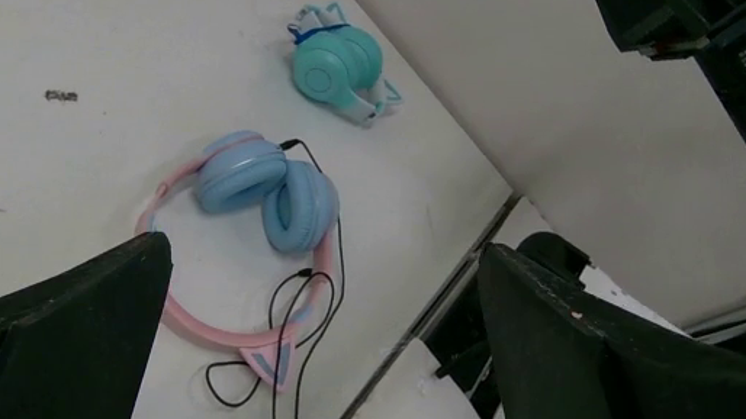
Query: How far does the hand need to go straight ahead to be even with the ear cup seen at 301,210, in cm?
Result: Roughly 23.1 cm.
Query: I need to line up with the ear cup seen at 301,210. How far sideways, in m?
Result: It's 0.035 m to the left.
